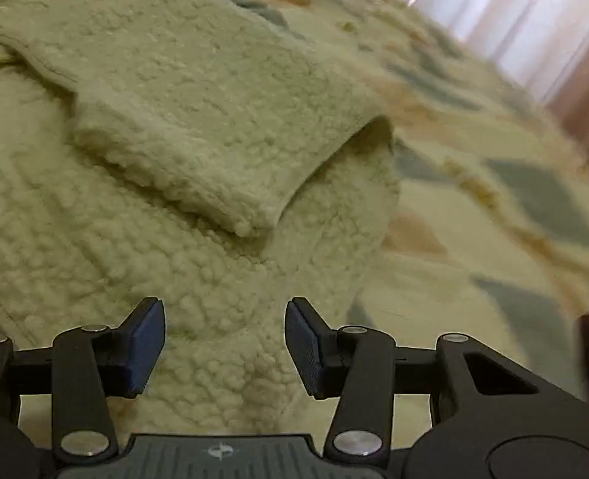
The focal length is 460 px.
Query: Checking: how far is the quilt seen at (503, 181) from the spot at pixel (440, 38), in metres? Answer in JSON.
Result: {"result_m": 0.740}
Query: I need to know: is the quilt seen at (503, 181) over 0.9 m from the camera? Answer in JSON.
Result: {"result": false}
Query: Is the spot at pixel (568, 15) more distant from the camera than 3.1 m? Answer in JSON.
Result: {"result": false}
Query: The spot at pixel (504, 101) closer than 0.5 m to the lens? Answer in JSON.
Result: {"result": false}
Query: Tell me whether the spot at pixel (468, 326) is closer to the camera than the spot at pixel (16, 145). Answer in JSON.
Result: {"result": false}
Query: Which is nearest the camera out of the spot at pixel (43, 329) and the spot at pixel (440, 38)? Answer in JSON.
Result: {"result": "spot at pixel (43, 329)"}
